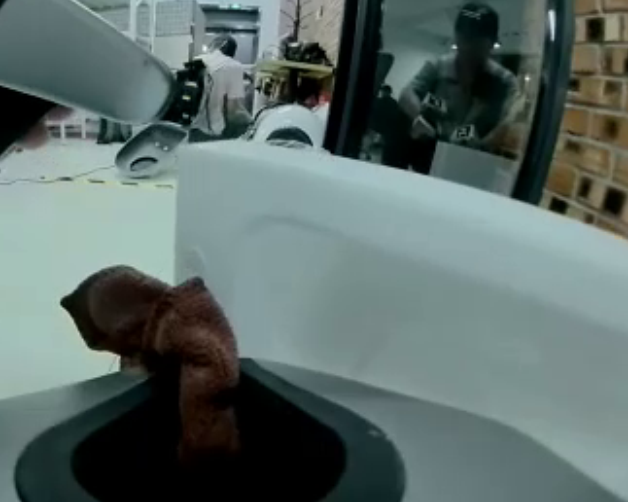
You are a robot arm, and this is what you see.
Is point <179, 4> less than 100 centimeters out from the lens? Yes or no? no
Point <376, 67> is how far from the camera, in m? 0.512 meters
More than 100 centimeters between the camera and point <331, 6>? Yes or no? yes
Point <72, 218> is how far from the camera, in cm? 77.3 centimeters
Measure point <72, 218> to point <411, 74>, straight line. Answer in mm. 1070 millimeters
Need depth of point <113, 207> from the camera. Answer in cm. 93.2 centimeters
